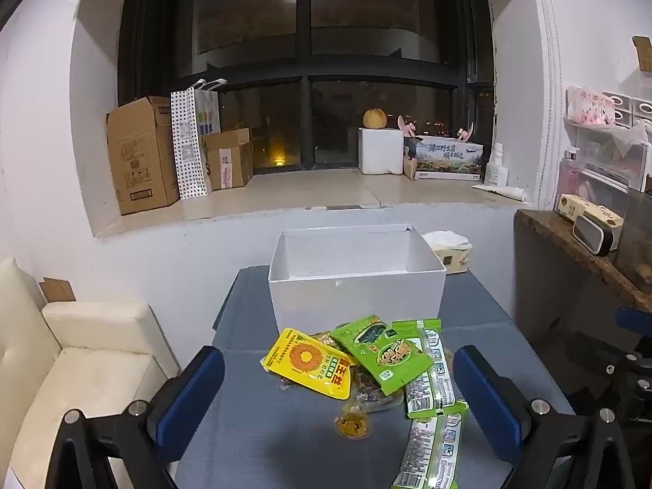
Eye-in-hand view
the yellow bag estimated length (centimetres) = 12
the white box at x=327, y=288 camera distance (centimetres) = 42
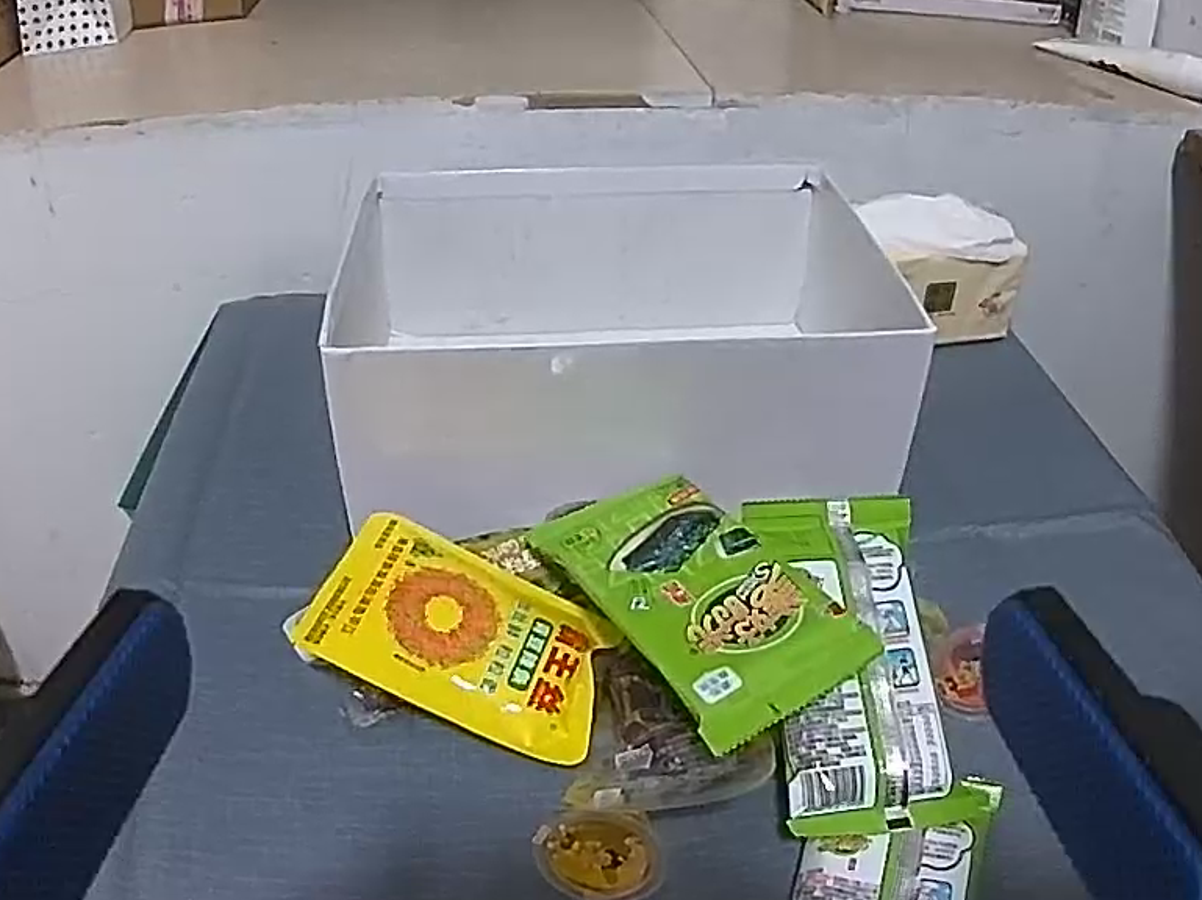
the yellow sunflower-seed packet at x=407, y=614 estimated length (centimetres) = 12
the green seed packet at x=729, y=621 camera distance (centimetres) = 36
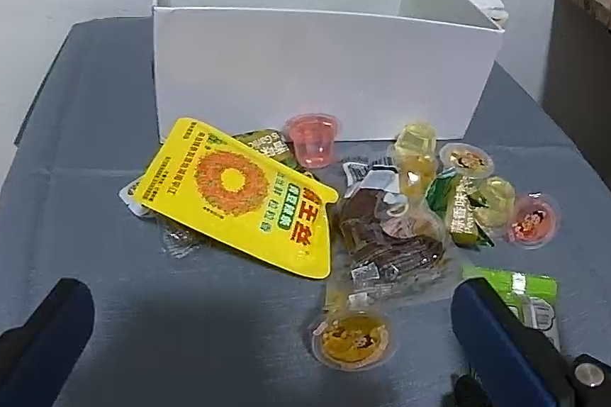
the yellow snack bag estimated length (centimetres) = 12
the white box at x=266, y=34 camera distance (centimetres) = 30
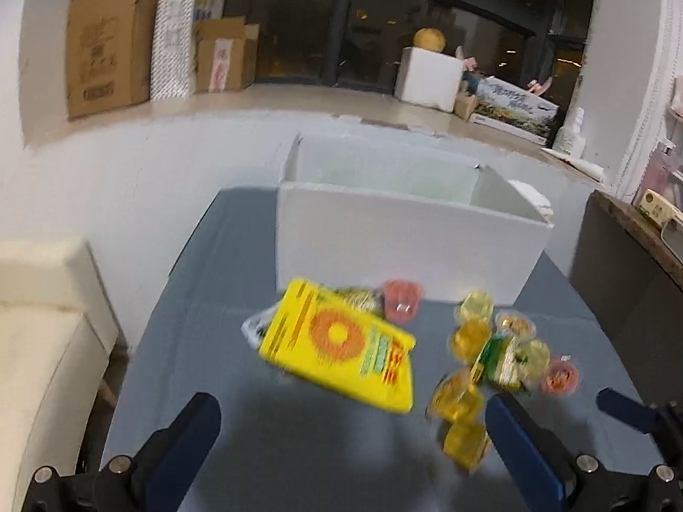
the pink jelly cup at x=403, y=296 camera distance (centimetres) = 32
